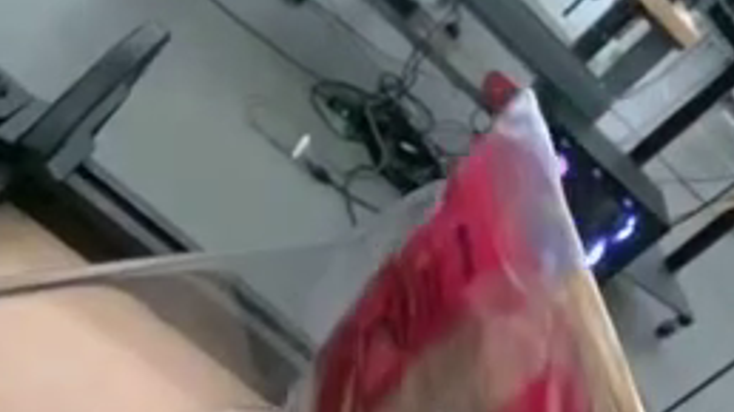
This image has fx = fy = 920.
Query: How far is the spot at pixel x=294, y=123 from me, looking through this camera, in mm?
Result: Approx. 2285 millimeters.
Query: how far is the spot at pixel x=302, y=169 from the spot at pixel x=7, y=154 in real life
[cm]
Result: Approx. 187.7 centimeters.
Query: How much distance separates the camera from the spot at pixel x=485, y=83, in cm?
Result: Approx. 273.4 centimeters.
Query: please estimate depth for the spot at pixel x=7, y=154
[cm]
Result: Approx. 29.9 centimeters.
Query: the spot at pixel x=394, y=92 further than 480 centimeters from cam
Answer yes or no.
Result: No.
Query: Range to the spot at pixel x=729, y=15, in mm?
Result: Approx. 2521 millimeters.
